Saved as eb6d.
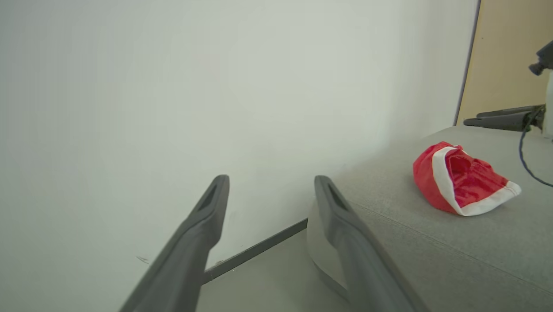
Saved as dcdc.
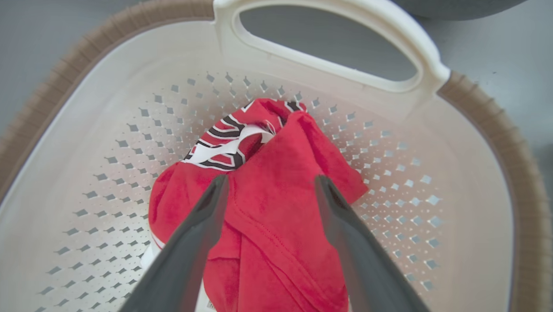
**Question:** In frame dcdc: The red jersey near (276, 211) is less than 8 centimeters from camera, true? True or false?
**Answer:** false

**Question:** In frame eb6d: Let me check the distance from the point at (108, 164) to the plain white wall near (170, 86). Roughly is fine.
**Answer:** 23 centimeters

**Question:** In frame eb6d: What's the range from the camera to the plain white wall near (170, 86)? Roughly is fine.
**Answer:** 53 centimeters

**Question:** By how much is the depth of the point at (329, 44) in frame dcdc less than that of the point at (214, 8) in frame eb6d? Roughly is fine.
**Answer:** 23 centimeters

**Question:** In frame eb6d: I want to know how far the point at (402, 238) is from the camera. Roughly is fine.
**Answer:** 40 centimeters

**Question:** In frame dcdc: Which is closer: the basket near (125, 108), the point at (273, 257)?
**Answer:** the basket near (125, 108)

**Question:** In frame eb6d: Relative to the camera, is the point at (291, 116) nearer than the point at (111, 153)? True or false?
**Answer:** false

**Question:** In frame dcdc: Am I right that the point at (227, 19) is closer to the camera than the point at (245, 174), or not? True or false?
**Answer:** true

